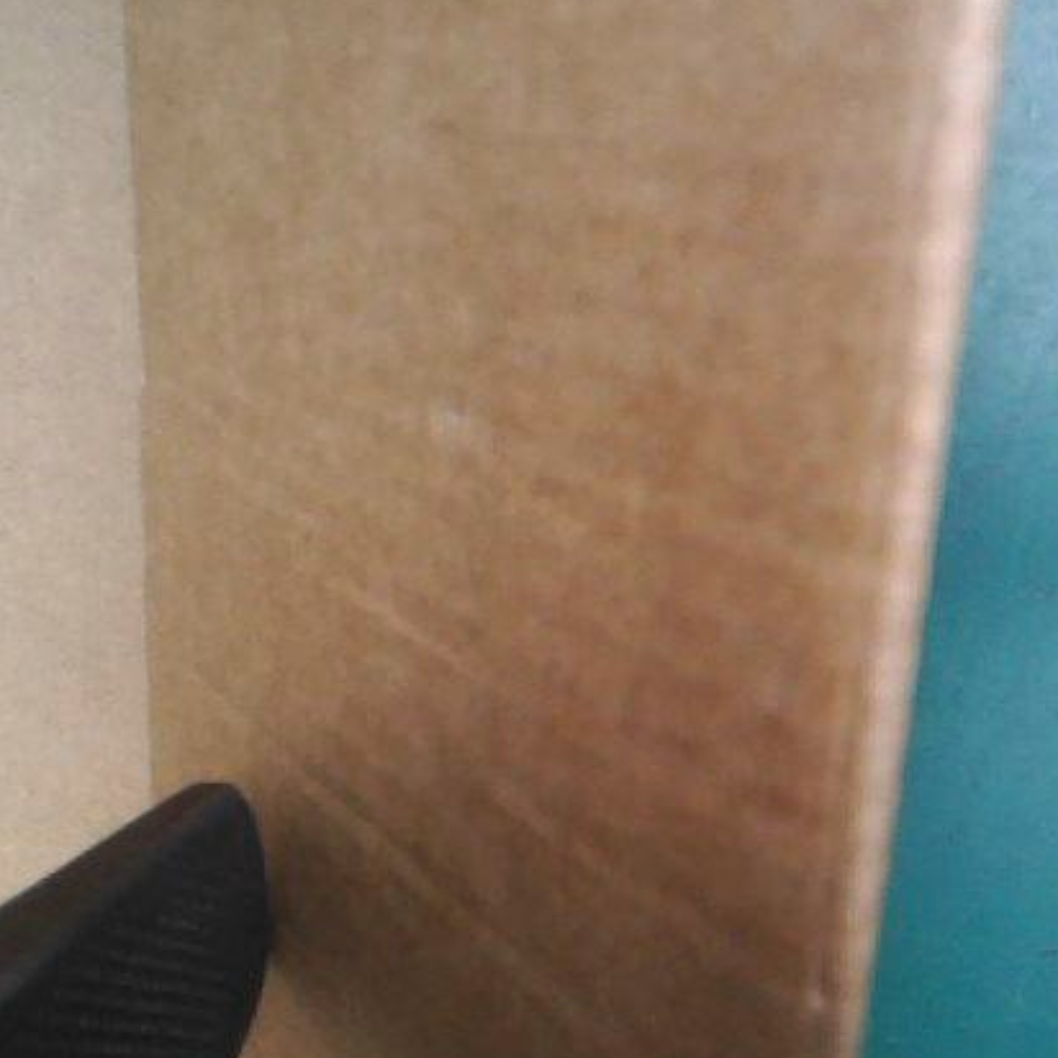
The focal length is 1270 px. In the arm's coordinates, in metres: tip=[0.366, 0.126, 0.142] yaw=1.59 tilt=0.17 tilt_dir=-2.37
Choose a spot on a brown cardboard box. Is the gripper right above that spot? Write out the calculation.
Brown cardboard box: pixel (553, 291)
Where the gripper would land: (728, 874)
Gap right in the image ≈ -0.011 m
Gap up in the image ≈ 0.055 m
Image right, in the arm's axes = (cos(yaw), sin(yaw)) = (cos(1.59), sin(1.59)) = (-0.019, 1.000)
Image up, in the arm's axes = (-sin(yaw), cos(yaw)) = (-1.000, -0.019)
Move = gap right × image right + gap up × image up = -0.011 × (-0.019, 1.000) + 0.055 × (-1.000, -0.019) = (-0.055, -0.012) m
New position = tip + move = (0.366, 0.126) + (-0.055, -0.012) = (0.311, 0.114) m
Distance to move = √((-0.055)² + (-0.012)²) = 0.056 m
Lined up (within 0.02 m)? 0.056 ≥ 0.02, so no
